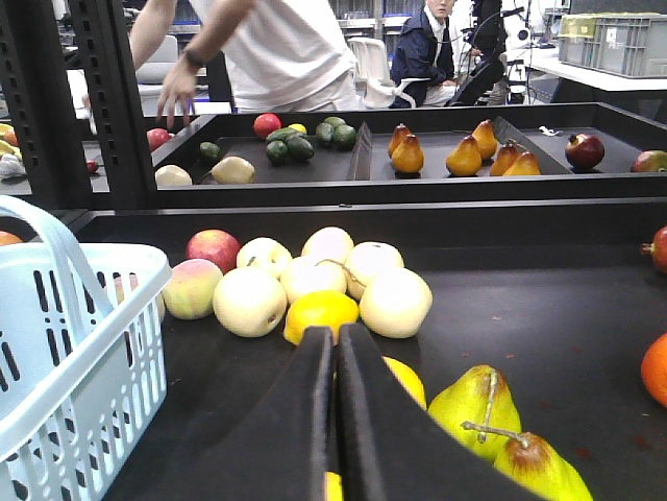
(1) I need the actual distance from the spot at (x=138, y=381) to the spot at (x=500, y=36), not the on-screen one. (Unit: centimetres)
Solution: 227.6 cm
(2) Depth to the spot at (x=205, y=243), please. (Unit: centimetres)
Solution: 72.7 cm
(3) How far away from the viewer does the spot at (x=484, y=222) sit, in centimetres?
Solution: 81.6 cm
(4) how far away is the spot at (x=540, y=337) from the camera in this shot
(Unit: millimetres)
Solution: 602 mm
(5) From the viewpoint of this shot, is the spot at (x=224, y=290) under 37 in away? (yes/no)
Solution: yes
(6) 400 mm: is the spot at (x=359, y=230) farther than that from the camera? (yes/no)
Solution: yes
